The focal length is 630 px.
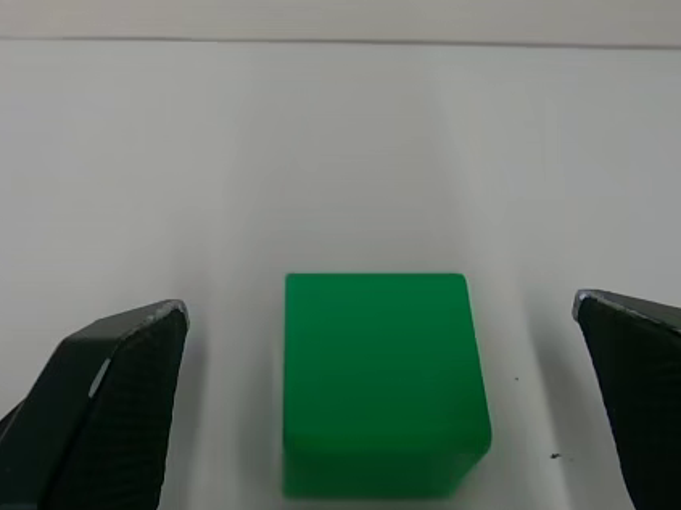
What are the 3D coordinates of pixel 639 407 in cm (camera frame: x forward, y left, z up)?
(8.4, -4.0, -2.0)

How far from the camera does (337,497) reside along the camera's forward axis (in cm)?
9.9

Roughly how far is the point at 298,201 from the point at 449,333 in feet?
0.194

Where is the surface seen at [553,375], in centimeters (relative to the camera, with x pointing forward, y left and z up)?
(11.6, -3.9, -2.2)

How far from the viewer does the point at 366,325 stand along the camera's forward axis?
0.091 meters

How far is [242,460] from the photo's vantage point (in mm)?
103

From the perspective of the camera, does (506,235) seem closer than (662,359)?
No

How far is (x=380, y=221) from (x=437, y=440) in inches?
2.52

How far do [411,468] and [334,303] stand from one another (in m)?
0.026

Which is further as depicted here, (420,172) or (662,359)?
(420,172)

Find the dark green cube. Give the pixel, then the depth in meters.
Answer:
[382, 382], 0.086 meters

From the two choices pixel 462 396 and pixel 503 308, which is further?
pixel 503 308

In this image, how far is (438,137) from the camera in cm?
15.5

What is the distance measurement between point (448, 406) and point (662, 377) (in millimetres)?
26

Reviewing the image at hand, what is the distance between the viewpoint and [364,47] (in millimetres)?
174

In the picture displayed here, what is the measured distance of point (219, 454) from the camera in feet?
0.338

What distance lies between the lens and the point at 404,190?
143 mm

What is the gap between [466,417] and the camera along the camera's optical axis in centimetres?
8.4
